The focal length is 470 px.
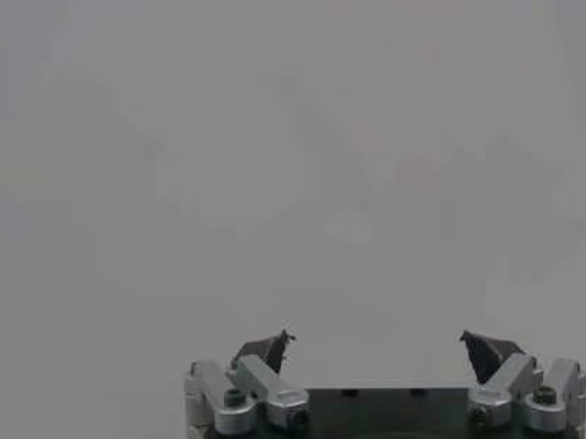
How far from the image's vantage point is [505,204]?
1.819 feet

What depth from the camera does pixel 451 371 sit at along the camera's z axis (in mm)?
580

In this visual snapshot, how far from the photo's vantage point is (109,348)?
26.04 inches

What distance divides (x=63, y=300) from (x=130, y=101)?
0.920 feet

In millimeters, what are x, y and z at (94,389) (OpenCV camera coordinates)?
(-268, 233, 669)

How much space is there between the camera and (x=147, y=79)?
2.048 ft

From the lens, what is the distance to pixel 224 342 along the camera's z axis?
2.073 ft

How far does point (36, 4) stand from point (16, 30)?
42 millimetres

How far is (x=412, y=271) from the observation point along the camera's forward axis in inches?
22.94

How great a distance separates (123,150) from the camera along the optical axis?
638mm

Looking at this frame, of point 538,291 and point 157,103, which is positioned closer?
point 538,291

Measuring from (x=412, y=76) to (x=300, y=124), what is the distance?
0.498 ft

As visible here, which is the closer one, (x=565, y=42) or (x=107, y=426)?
(x=565, y=42)

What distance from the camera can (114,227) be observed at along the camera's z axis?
0.648 meters

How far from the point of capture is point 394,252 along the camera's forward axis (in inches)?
23.07

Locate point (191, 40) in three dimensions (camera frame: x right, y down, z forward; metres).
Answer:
(-0.123, -0.222, 0.610)

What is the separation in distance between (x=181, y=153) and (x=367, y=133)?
23.7 centimetres

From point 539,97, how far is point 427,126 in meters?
0.140

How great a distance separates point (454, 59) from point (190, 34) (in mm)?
328

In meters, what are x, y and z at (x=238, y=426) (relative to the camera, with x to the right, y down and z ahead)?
(-0.017, 0.066, 0.149)
